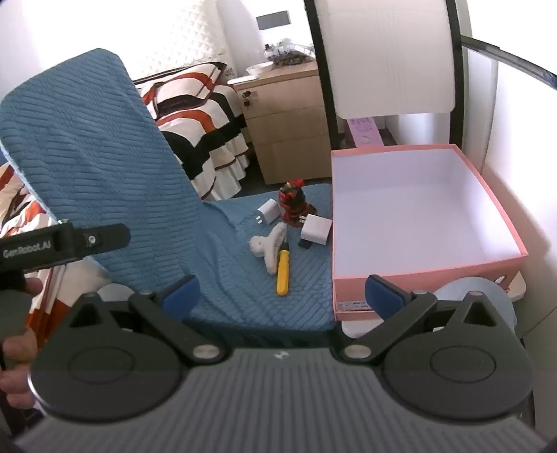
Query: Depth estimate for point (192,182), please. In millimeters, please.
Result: It's about 755 mm away.
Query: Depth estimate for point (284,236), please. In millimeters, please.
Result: It's about 534 mm away.
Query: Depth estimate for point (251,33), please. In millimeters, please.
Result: It's about 1156 mm away.
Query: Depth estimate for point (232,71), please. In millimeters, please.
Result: It's about 1243 mm away.
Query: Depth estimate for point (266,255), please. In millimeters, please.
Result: It's about 489 mm away.
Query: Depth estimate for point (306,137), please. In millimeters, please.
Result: It's about 1154 mm away.
